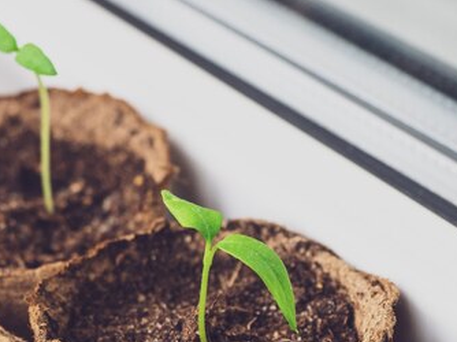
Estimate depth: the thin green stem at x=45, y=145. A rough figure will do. around 37 cm
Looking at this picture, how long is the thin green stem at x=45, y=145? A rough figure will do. around 3 cm
